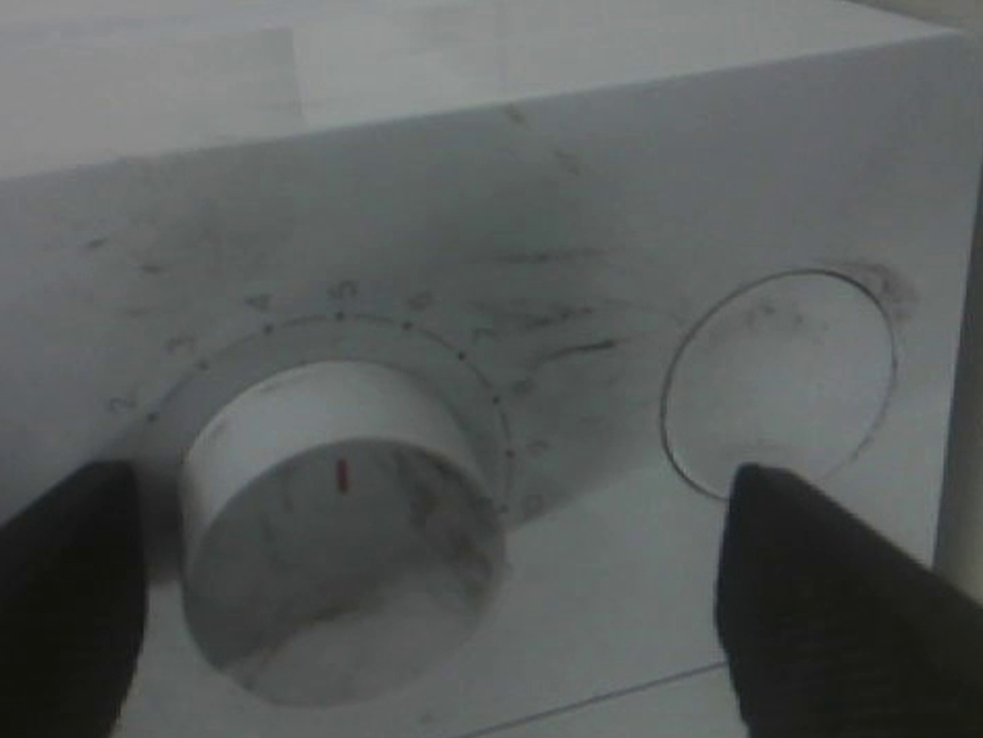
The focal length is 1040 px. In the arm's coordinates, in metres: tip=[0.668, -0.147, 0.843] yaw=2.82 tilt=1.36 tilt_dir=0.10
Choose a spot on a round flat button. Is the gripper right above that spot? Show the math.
Round flat button: at (778, 387)
Spot straight below the gripper: (427, 543)
Error right in the image ≈ -0.014 m (as if seen from straight overhead; perspective puts the point's pixel right of the landing spot)
Error up in the image ≈ -0.003 m
Image right, in the arm's axes = (cos(yaw), sin(yaw)) = (cos(2.82), sin(2.82)) = (-0.949, 0.316)
Image up, in the arm's axes = (-sin(yaw), cos(yaw)) = (-0.316, -0.949)
Move = error right × image right + error up × image up = -0.014 × (-0.949, 0.316) + (-0.003) × (-0.316, -0.949) = (0.014, -0.002) m
Goal = tip + move = (0.668, -0.147) + (0.014, -0.002) = (0.682, -0.149) m
Length of the move = √(0.014² + (-0.002)²) = 0.014 m
Lined up (within 0.02 m)? 0.014 < 0.02, so yes
